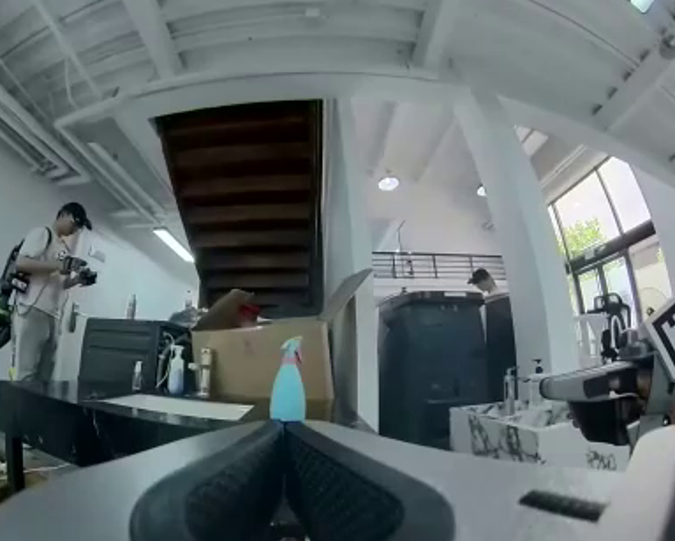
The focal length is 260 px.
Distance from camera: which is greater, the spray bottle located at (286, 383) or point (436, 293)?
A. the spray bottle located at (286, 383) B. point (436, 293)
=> B. point (436, 293)
